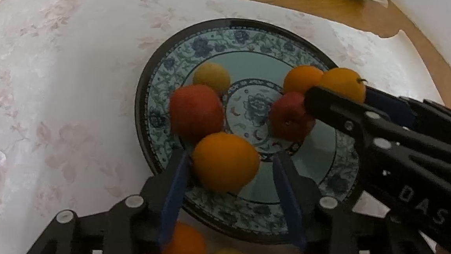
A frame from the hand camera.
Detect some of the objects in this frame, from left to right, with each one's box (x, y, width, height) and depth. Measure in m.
1. blue floral plate: [135, 19, 225, 225], 0.202 m
2. red apple: [169, 85, 55, 59], 0.129 m
3. yellow-green round fruit: [193, 62, 38, 33], 0.157 m
4. red apple: [269, 92, 46, 50], 0.148 m

